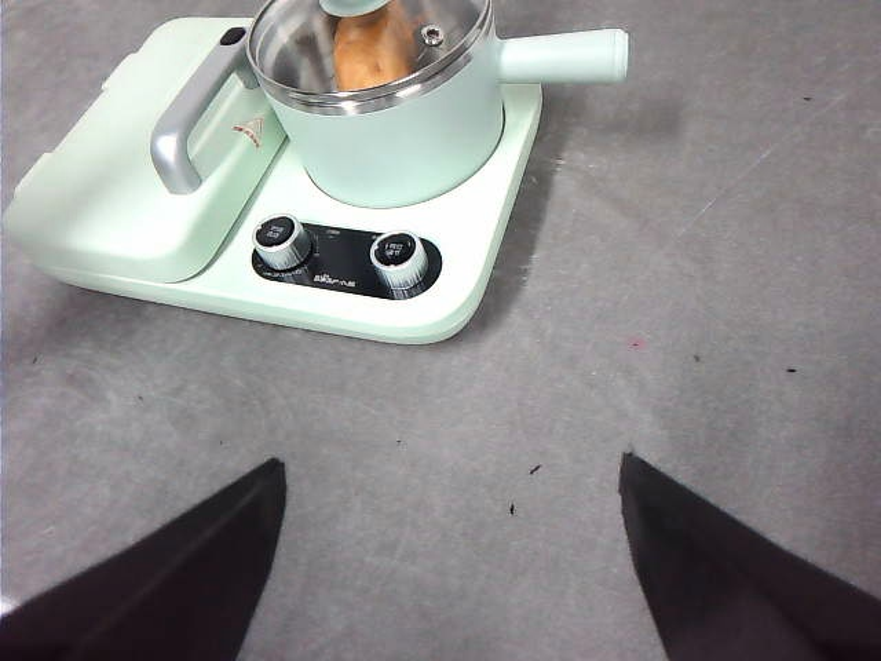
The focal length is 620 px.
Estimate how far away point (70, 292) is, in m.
0.518
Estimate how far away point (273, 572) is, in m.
0.363
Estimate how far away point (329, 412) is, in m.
0.413
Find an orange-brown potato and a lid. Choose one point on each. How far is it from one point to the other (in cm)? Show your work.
Orange-brown potato: at (375, 48), depth ≈ 39.0 cm
Lid: at (292, 40), depth ≈ 41.6 cm
Gap in the image plane ≈ 6.1 cm
Depth gap = 41.6 − 39.0 = 2.6 cm
Distance = √(gap in the image plane² + depth gap²) = √(6.1² + 2.6²) = 6.6 cm
